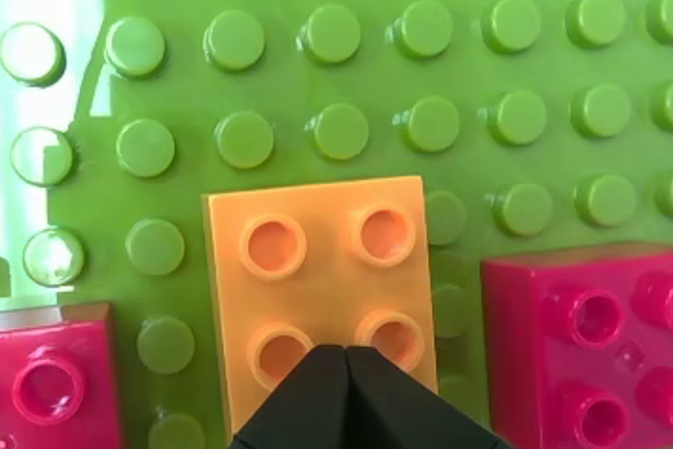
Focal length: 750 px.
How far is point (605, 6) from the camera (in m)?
0.12
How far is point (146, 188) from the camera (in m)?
0.11
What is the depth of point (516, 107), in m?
0.12
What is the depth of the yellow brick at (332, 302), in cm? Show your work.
Actual span ≈ 3.1 cm
Opposite edges: (217, 313), (428, 293)
Span in the image = √((428 − 217)² + (313 − 293)²) = 212 px
Depth = focal length × actual span / span in the image = 750 × 3.1 / 212 = 11.0 cm
